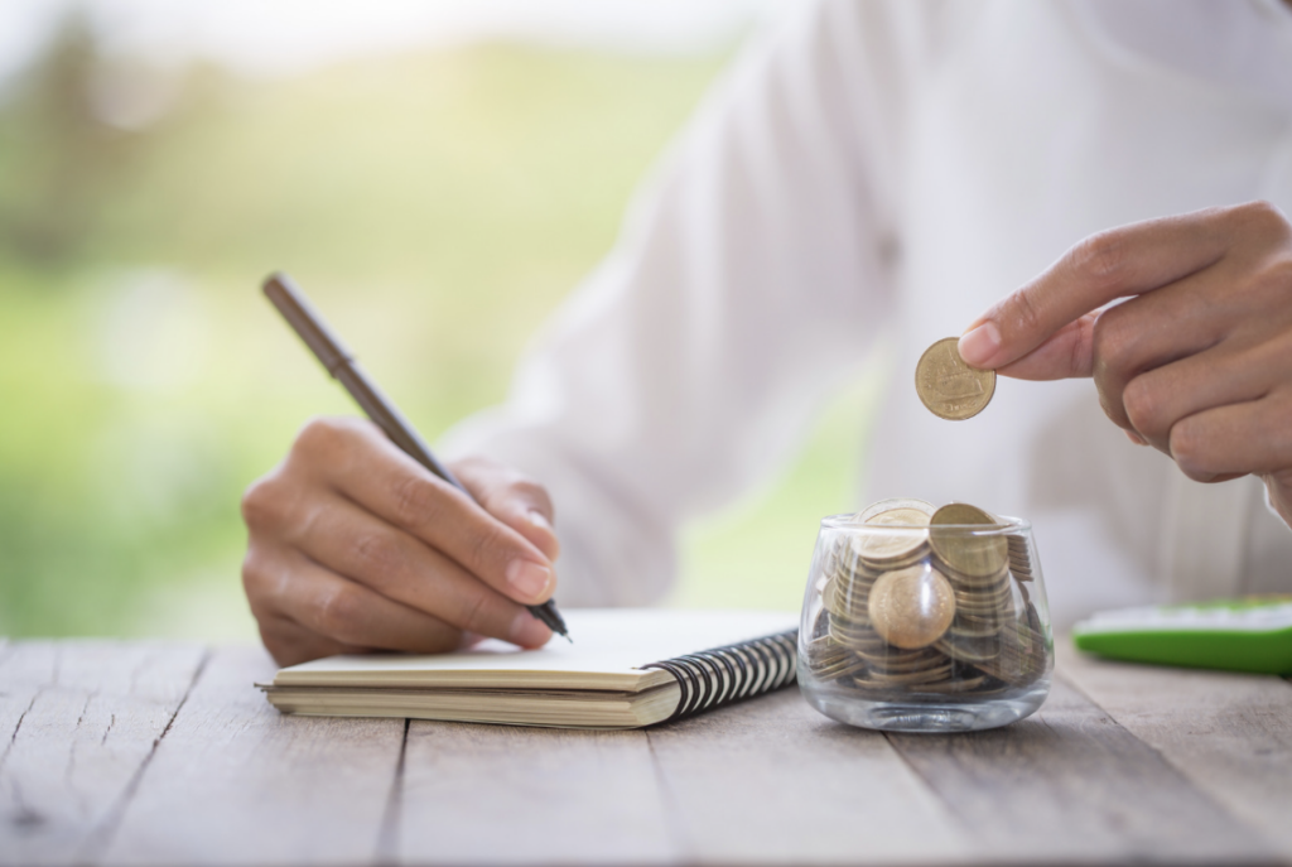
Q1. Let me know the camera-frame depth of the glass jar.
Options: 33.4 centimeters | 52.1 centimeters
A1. 33.4 centimeters

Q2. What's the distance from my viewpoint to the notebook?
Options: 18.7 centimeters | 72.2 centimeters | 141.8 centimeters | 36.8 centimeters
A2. 36.8 centimeters

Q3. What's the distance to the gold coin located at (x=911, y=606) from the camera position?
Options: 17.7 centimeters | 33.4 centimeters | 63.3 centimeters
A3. 33.4 centimeters

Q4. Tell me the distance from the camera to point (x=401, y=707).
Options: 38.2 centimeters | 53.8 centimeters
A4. 38.2 centimeters

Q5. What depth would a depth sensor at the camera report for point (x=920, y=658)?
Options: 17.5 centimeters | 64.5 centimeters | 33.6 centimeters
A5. 33.6 centimeters

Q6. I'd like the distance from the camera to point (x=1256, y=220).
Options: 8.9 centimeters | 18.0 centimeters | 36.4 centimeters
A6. 36.4 centimeters

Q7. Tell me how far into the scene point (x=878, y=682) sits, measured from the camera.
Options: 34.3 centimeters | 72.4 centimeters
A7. 34.3 centimeters

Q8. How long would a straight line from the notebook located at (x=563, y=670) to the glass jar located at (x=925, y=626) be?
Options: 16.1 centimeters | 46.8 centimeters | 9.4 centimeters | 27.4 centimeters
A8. 9.4 centimeters

